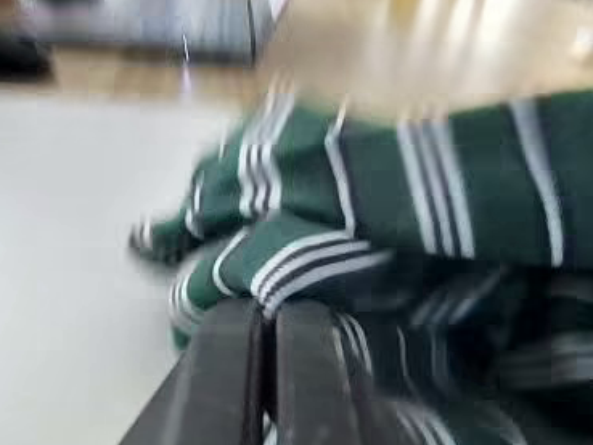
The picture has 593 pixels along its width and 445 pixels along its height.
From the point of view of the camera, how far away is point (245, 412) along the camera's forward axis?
0.203 feet

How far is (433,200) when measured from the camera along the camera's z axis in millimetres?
109

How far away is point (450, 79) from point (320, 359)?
432mm

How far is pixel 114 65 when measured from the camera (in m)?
0.380

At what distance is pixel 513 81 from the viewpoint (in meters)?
0.469

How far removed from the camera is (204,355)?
70mm

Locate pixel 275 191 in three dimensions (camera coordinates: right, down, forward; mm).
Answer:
(-5, -7, 120)

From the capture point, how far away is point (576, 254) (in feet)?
0.351

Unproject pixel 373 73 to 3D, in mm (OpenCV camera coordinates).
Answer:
(66, -130, 443)

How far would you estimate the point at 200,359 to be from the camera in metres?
0.070

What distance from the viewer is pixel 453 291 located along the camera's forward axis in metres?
0.123

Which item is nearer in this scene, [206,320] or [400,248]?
[206,320]

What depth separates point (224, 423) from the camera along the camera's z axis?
0.060 meters

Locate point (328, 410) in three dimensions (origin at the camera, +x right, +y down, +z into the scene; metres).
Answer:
(0.004, 0.024, 0.062)

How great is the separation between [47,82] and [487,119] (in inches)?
12.62

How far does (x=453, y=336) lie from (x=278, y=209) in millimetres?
56

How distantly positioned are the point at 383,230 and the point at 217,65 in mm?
341

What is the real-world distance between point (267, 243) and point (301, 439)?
5.4 cm

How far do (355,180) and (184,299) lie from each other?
2.05 inches
